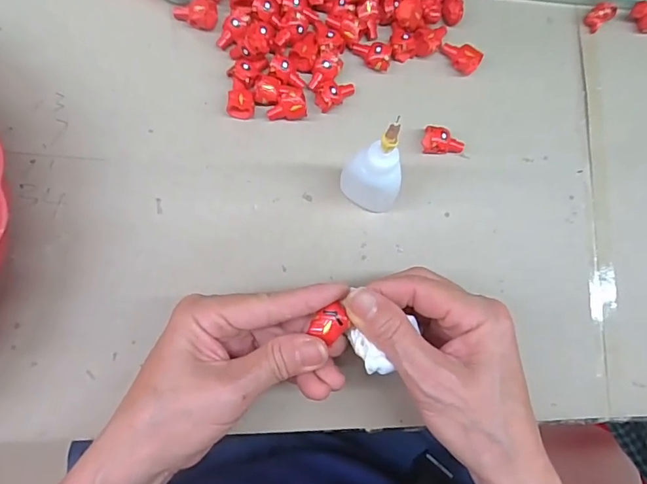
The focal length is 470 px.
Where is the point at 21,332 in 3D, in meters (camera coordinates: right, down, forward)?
(-0.174, 0.052, 0.273)

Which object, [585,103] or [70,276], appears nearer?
[70,276]

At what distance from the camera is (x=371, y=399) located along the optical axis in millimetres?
289

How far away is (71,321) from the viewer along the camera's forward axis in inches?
10.87

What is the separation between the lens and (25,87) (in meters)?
0.290

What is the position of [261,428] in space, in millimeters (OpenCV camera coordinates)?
(-37, 112, 283)

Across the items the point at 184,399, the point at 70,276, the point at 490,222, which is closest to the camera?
the point at 184,399

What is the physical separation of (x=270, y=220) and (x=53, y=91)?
0.155 m

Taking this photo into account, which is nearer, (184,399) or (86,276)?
(184,399)

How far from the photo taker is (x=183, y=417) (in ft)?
0.696

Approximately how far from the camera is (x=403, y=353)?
0.739 ft

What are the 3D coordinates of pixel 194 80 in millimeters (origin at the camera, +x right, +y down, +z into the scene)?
(-82, -104, 303)

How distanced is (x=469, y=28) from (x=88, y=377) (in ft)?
1.081

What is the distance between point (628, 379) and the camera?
1.001 feet

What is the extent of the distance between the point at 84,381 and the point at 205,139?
0.161m

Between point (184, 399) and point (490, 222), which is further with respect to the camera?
point (490, 222)

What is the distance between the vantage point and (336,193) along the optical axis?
303mm

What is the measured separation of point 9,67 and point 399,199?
0.839 feet

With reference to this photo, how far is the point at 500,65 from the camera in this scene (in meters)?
0.325

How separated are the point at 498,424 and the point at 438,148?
169 mm

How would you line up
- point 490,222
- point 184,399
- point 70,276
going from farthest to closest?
point 490,222
point 70,276
point 184,399

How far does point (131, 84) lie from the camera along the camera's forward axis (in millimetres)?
299

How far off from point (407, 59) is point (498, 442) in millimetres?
240
